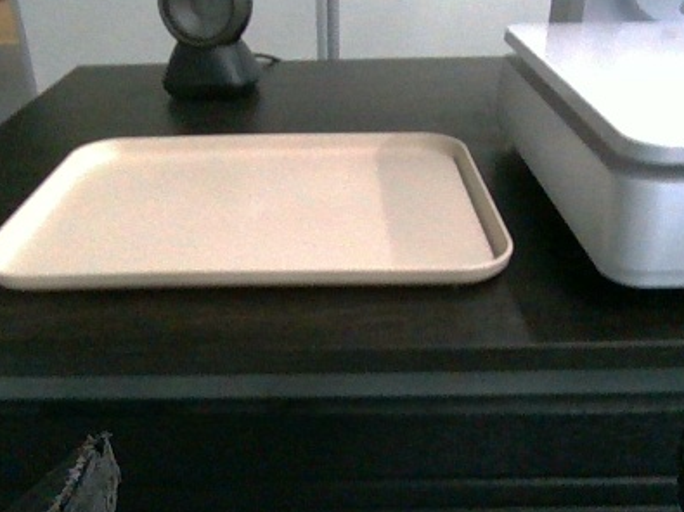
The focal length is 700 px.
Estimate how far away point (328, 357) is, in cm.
33.2
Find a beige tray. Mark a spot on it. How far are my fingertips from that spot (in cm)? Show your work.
Where the fingertips would meet: at (392, 448), depth ~ 10.0 cm
Beige tray: at (251, 210), depth ~ 46.6 cm
Forward = object depth - fingertip depth = 46.6 - 10.0 = 36.6 cm
Right of the fingertips ~ -6.2 cm
Down from the fingertips ~ -7.7 cm
Total distance = sqrt(forward**2 + right**2 + down**2) = sqrt(36.6**2 + (-6.2)**2 + (-7.7)**2) = 37.9 cm
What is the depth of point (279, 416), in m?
0.34
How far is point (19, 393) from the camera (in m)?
0.35
